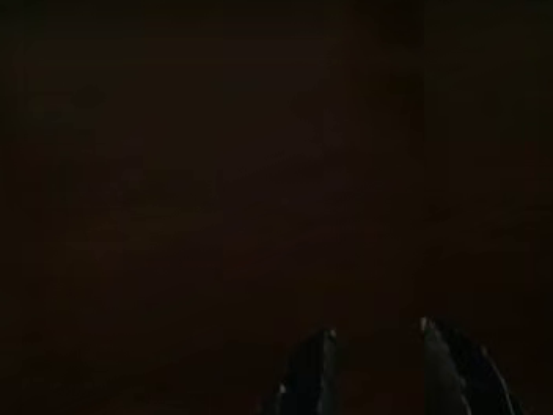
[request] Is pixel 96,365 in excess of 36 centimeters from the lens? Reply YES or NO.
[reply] NO
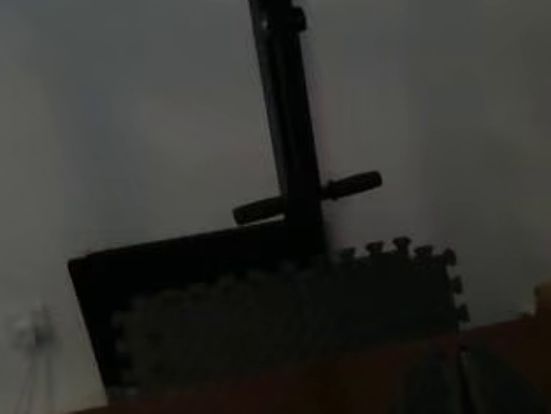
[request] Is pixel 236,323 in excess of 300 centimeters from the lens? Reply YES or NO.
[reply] NO
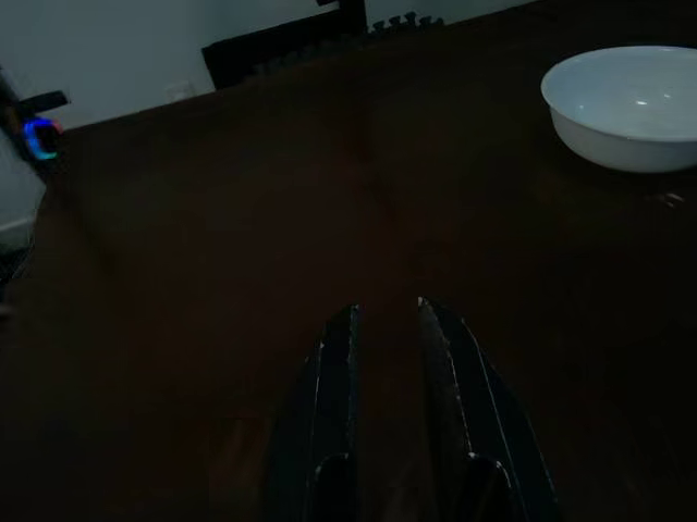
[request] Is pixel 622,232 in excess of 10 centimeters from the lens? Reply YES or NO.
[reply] YES
